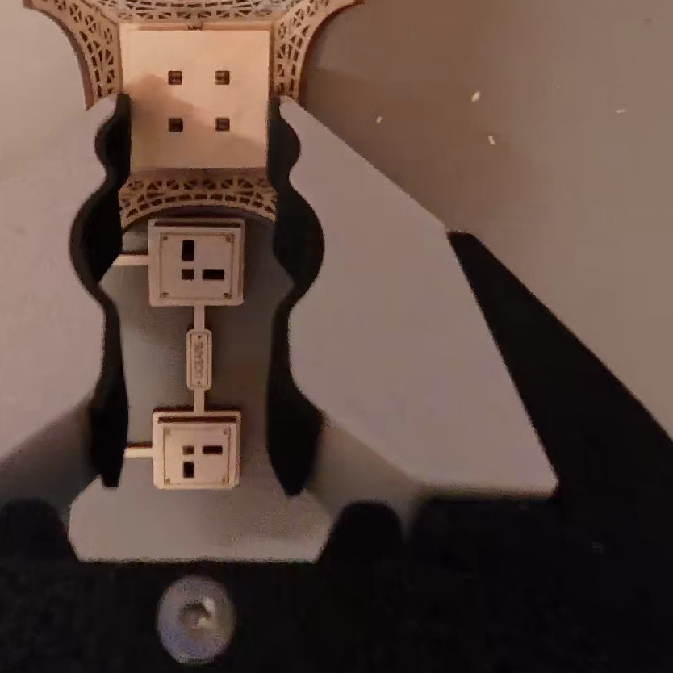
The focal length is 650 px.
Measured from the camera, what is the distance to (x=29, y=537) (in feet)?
0.197

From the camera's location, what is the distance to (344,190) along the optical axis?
10.4 centimetres

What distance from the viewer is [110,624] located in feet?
0.178

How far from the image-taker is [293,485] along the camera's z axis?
3.37 inches

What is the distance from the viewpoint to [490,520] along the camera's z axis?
2.81 inches

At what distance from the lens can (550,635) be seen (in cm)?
6.1
